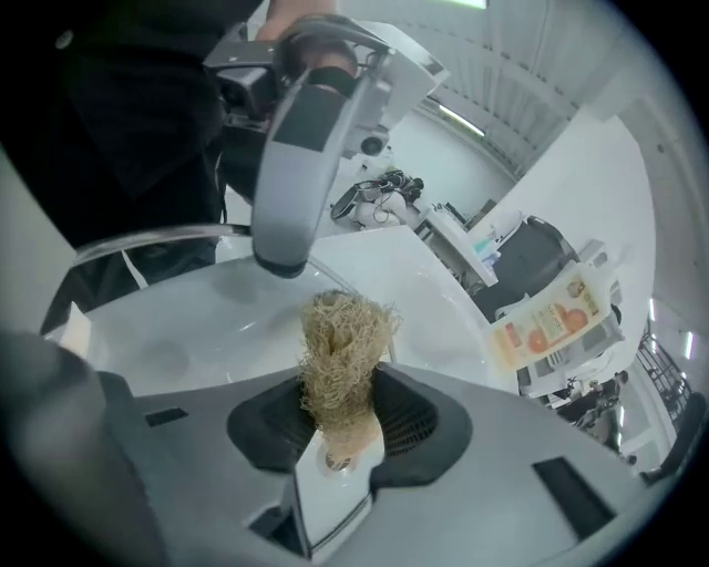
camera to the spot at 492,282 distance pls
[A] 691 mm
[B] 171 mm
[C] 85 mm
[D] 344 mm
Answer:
A
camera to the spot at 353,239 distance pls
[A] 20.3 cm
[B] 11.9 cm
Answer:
A
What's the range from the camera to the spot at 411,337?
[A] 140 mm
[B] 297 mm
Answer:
B
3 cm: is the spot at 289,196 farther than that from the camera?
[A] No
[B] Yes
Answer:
B
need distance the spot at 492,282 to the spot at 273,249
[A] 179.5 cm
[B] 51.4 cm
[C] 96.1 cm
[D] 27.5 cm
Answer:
C
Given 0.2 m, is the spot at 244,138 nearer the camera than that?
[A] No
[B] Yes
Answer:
B
